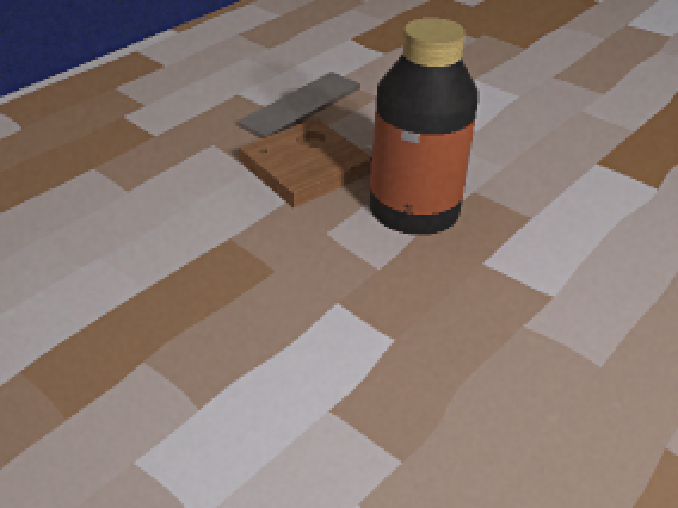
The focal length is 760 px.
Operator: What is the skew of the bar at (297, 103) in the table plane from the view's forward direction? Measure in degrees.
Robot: 39
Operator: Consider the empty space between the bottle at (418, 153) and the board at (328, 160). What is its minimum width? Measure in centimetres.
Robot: 1.3
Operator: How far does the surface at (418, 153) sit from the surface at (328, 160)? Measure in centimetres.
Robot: 8.5
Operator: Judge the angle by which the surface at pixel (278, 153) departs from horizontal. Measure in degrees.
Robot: 0
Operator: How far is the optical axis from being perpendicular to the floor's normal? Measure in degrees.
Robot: 41
